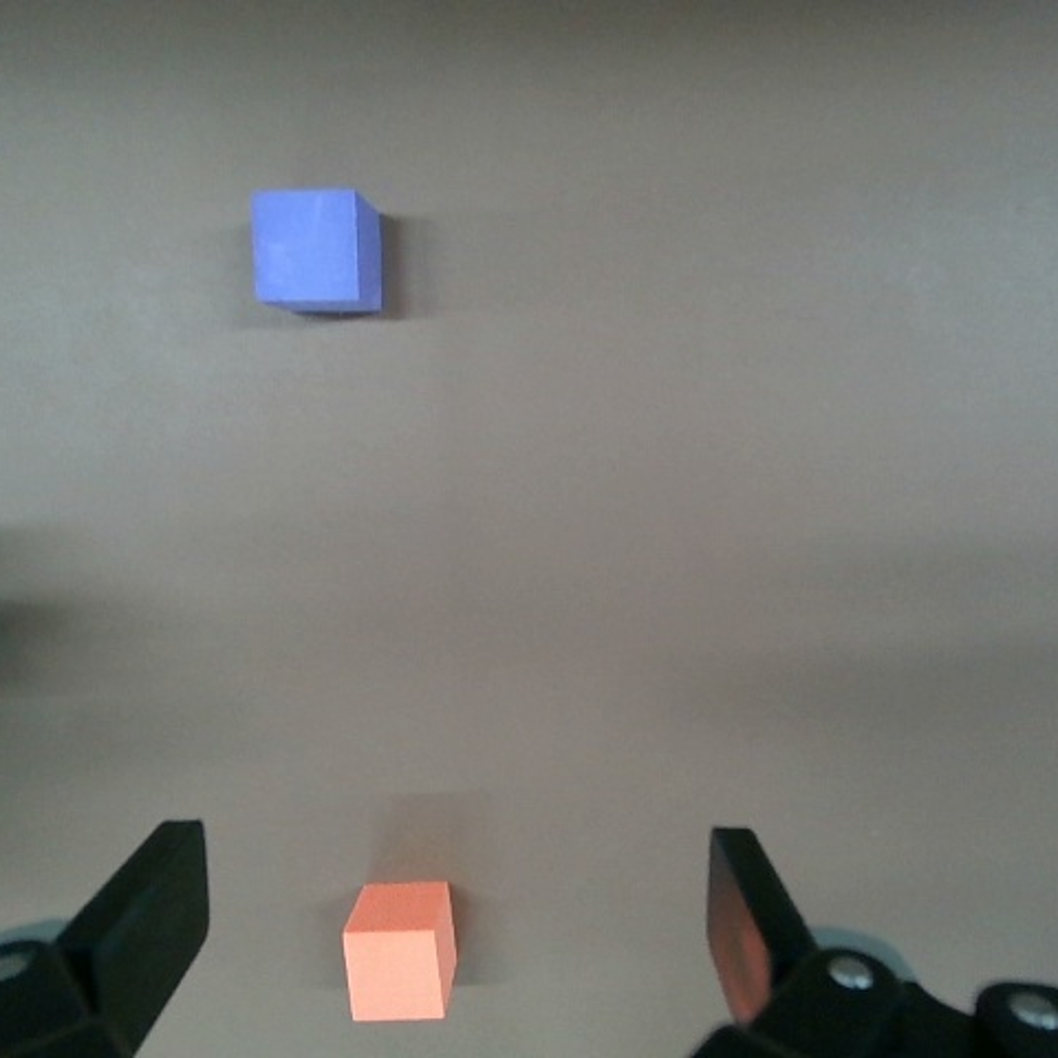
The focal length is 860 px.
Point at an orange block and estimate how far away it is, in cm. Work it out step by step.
Position in the image: (400, 948)
Opposite edges: (345, 956), (455, 948)
Span in pixels = sqrt((455 - 345)^2 + (956 - 948)^2) = 110 px
Actual span: about 7.2 cm
Distance from the camera = focal length * actual span / span in pixels = 860 * 7.2 / 110 = 56.3 cm
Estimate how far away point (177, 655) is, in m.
0.58
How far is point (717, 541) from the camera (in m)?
0.55
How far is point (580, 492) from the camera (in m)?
0.55
